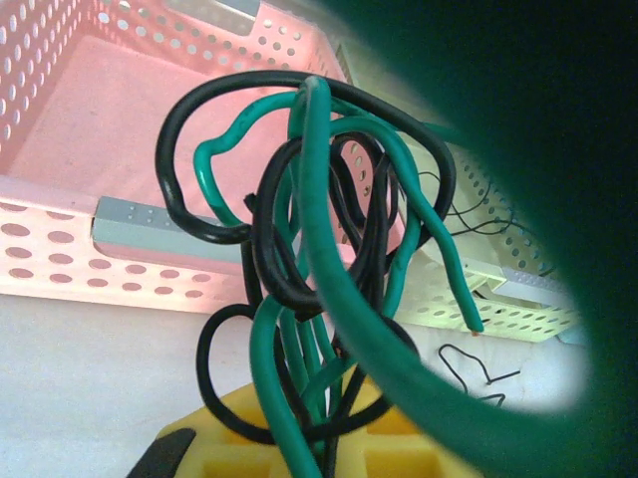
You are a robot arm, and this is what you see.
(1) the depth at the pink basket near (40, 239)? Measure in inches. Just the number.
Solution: 5.9
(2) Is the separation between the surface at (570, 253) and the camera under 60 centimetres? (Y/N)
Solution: Y
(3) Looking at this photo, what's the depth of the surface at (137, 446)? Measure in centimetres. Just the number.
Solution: 16.5
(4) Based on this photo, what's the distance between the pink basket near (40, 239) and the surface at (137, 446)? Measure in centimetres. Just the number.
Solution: 9.5
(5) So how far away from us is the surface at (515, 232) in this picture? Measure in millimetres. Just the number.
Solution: 392
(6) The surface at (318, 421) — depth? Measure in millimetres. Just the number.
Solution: 68
